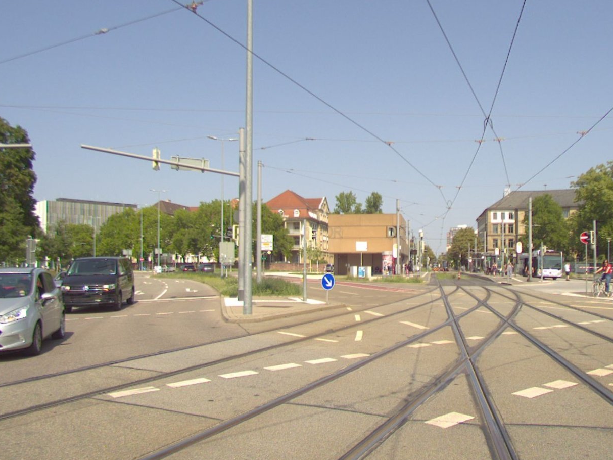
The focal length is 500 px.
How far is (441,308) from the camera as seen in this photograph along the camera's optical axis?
19637 millimetres

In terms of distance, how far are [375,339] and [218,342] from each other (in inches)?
132

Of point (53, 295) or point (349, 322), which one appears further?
point (349, 322)

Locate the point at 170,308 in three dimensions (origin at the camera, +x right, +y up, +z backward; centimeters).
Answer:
(-582, -332, -2232)

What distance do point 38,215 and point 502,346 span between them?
58.5 m

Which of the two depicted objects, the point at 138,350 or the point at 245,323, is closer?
the point at 138,350

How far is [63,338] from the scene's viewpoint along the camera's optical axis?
12034 millimetres

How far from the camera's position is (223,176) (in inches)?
867

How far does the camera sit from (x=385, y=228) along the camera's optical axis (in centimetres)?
6142

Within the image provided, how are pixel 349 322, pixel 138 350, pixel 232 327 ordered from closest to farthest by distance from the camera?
1. pixel 138 350
2. pixel 232 327
3. pixel 349 322

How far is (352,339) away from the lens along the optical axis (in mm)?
10873

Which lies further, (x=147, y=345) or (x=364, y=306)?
(x=364, y=306)

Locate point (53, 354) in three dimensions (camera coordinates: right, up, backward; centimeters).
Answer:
(-497, -240, -1045)

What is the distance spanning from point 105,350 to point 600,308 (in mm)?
17400

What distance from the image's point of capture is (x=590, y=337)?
1048 cm

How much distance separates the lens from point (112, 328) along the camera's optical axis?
1524cm

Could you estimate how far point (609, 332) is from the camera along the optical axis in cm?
1114

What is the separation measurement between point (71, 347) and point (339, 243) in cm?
5217

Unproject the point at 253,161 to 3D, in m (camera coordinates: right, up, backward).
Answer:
(-1.49, 1.92, -14.98)

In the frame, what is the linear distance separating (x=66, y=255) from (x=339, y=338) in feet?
181

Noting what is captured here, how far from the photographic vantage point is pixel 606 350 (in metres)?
8.74

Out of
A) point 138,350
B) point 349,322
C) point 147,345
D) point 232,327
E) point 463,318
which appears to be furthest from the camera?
point 463,318

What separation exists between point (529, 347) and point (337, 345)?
3.79 meters
